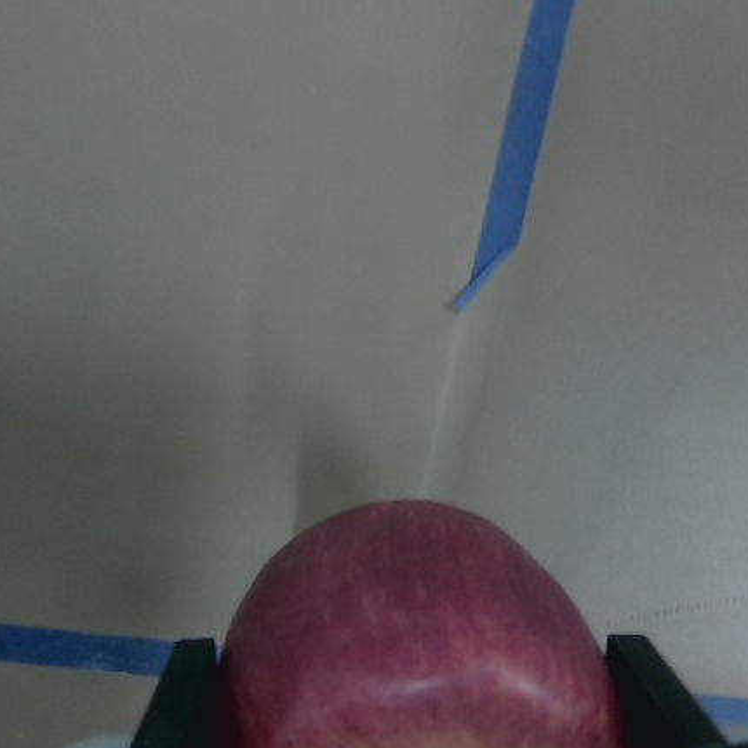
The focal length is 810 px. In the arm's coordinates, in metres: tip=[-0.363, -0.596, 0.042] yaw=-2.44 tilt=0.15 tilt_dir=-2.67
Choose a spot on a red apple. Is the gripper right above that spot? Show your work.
Red apple: at (407, 654)
Where the gripper would land: (408, 668)
Offset right in the image ≈ -0.007 m
Offset up in the image ≈ 0.020 m
Image right, in the arm's axes = (cos(yaw), sin(yaw)) = (cos(-2.44), sin(-2.44)) = (-0.764, -0.645)
Image up, in the arm's axes = (-sin(yaw), cos(yaw)) = (0.645, -0.764)
Move = offset right · image right + offset up · image up = -0.007 · (-0.764, -0.645) + 0.020 · (0.645, -0.764) = (0.018, -0.011) m
Target = tip + move = (-0.363, -0.596) + (0.018, -0.011) = (-0.345, -0.607) m
Distance to move = √(0.018² + (-0.011)²) = 0.021 m
Lined up (within 0.02 m)? 0.021 ≥ 0.02, so no
